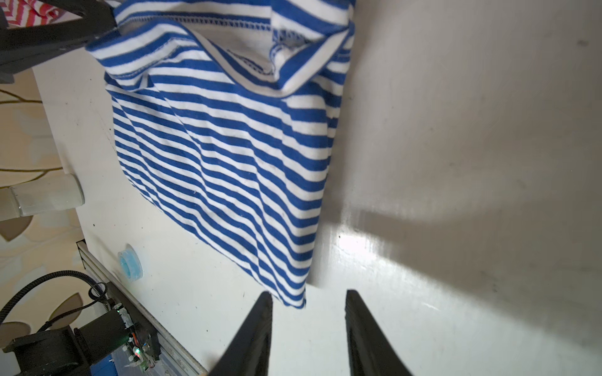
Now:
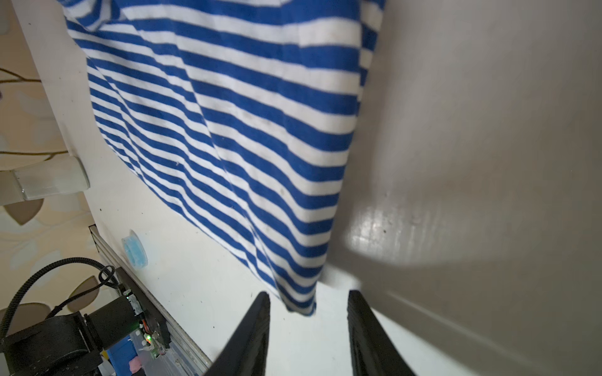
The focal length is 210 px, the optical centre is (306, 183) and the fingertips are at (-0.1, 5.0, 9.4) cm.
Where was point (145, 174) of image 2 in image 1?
[162, 200]
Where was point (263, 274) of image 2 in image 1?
[264, 279]
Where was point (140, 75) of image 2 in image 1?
[168, 123]
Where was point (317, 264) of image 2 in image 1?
[306, 265]
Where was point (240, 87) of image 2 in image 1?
[255, 142]
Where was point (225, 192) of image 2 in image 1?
[234, 216]
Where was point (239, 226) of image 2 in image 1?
[245, 242]
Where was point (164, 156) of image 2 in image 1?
[183, 185]
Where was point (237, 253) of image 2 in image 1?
[243, 264]
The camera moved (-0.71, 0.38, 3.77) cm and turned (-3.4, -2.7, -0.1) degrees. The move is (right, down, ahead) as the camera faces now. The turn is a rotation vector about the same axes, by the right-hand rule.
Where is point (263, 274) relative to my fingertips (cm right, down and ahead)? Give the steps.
Same point in image 1: (264, 279)
Lens distortion: small, but non-square pixels can throw off triangulation
Depth ≈ 11.9 cm
Right of the camera ≈ -2.4 cm
Down from the camera ≈ 4.8 cm
From the fingertips = (right, down, depth) - fingertips = (-2.4, 4.8, 11.9) - (-0.1, 5.0, 9.4) = (-2.3, -0.2, 2.5) cm
Between the fingers? no
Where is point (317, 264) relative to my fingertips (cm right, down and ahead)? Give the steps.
Same point in image 1: (306, 265)
Lens distortion: small, but non-square pixels can throw off triangulation
Depth ≈ 9.1 cm
Right of the camera ≈ 0.5 cm
Down from the camera ≈ 3.3 cm
From the fingertips = (right, down, depth) - fingertips = (0.5, 3.3, 9.1) - (-0.1, 5.0, 9.4) = (0.6, -1.7, -0.3) cm
Between the fingers? maybe
